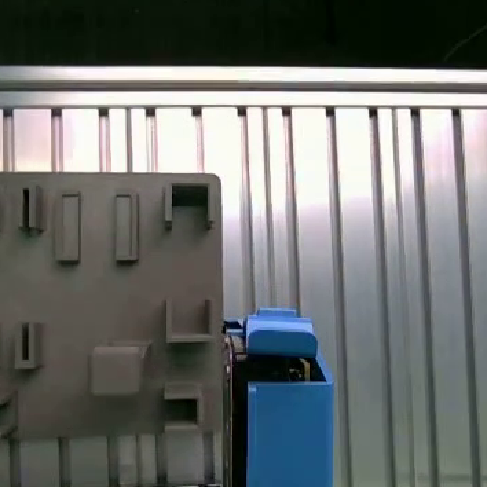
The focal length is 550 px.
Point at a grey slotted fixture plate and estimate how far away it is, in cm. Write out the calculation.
Position in the image: (95, 307)
Endpoints: (92, 174), (92, 435)
Span in the image = 435 - 174 = 261 px
True span: about 21.5 cm
Depth = focal length * true span / span in the image = 550 * 21.5 / 261 = 45.3 cm
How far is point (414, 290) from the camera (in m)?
0.486
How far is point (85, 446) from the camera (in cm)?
44.8
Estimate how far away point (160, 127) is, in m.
0.467
